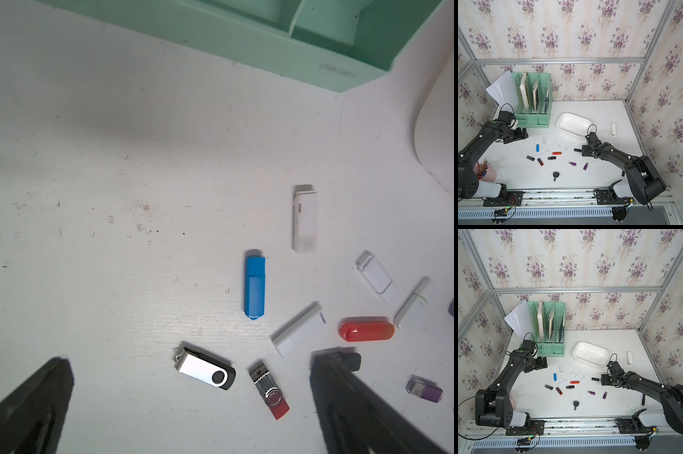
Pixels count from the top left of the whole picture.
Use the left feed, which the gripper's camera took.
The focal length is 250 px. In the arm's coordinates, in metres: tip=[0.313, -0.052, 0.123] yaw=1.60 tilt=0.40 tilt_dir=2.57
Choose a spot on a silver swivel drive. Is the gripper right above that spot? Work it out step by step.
Silver swivel drive: pixel (205, 370)
Spot straight below the gripper: (162, 269)
Error right in the image: about 0.034 m
Error up in the image: about -0.086 m
Image right, in the arm's axes = (cos(yaw), sin(yaw)) = (cos(1.60), sin(1.60)) = (-0.029, 1.000)
Image up, in the arm's axes = (-sin(yaw), cos(yaw)) = (-1.000, -0.029)
Move = error right * image right + error up * image up = 0.034 * (-0.029, 1.000) + (-0.086) * (-1.000, -0.029) = (0.085, 0.036) m
Goal = tip + move = (0.313, -0.052) + (0.085, 0.036) = (0.398, -0.016) m
Length of the move = sqrt(0.085^2 + 0.036^2) = 0.092 m
Lined up (within 0.02 m)? 0.092 >= 0.02, so no
